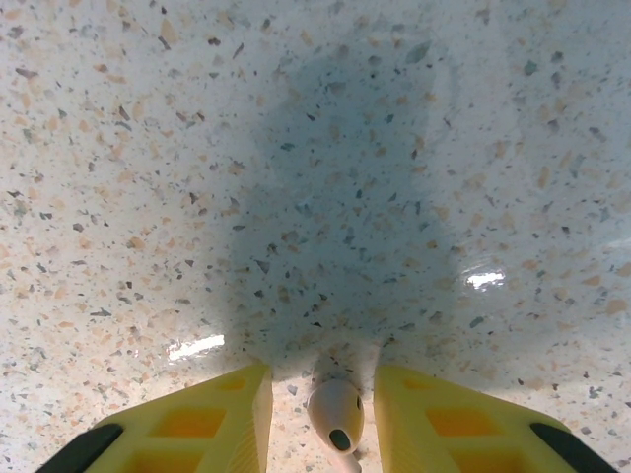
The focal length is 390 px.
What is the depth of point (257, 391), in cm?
7.6
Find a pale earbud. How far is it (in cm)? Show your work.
Pixel: (334, 405)
Edge pixels: (313, 425), (363, 425)
Apparent size = 363 − 313 = 50 px
Physical size ≈ 1.2 cm
Depth = focal length × physical size ÷ apparent size = 390 × 1.2 ÷ 50 = 9.4 cm
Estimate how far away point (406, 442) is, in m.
0.06
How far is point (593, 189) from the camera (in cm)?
7.6
